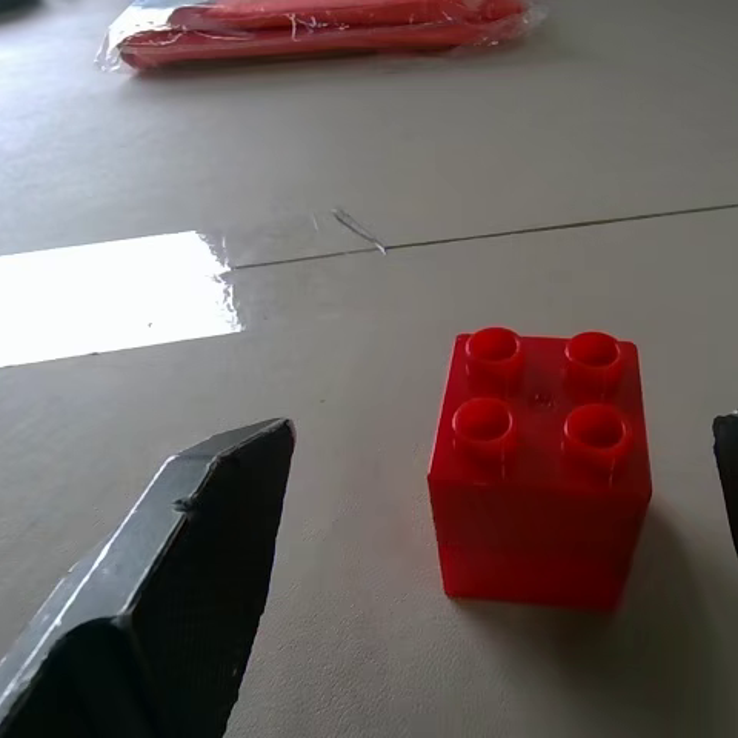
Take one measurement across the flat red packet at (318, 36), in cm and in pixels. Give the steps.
Actual size ≈ 21.1 cm
Edges: (105, 36), (517, 36)
Size in pixels = 517 - 105 = 412 px
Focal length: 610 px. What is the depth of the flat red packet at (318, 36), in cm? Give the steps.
Distance = focal length · actual size / size in pixels = 610 · 21.1 / 412 = 31.2 cm
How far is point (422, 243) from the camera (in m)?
0.199
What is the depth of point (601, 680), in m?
0.105
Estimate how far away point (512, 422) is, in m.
0.092
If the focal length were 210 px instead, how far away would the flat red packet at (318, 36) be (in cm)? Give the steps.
Distance = focal length · actual size / size in pixels = 210 · 21.1 / 412 = 10.8 cm
